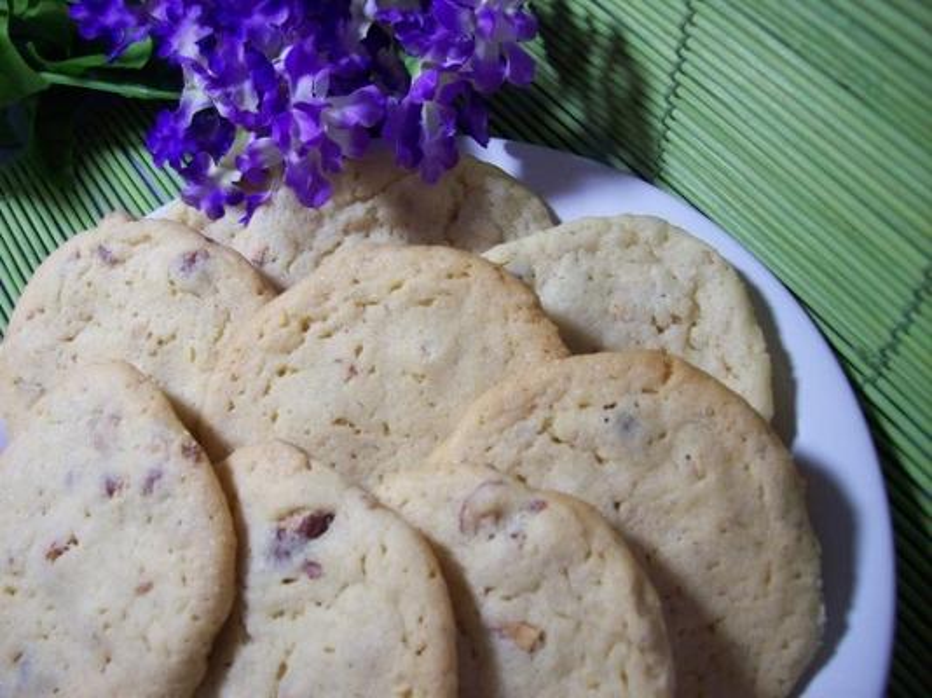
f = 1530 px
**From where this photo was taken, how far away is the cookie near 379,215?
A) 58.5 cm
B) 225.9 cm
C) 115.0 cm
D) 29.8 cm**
D)

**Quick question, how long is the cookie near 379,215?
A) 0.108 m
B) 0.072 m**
B)

